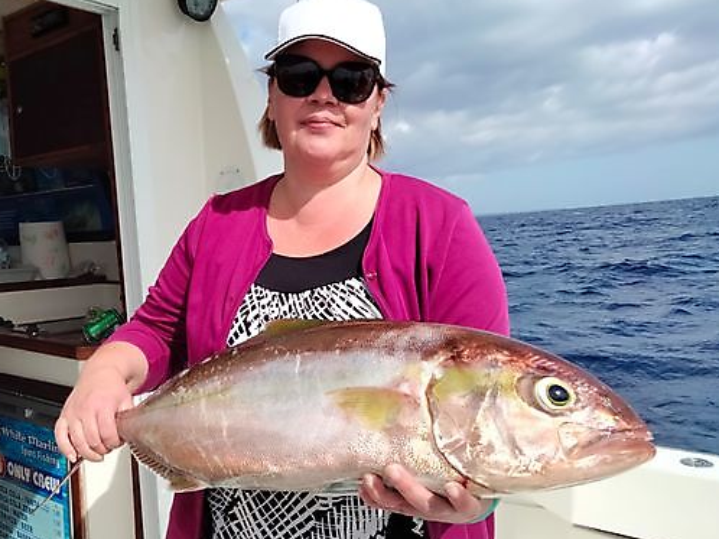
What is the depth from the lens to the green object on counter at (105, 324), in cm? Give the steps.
Edge pixels: (83, 325), (120, 325)
Real span parallel to the image plane ~ 15.6 cm
Span in pixels = 120 - 83 = 37 px
Focal length ~ 670 px
Depth = focal length * real span / span in pixels = 670 * 15.6 / 37 = 282.5 cm
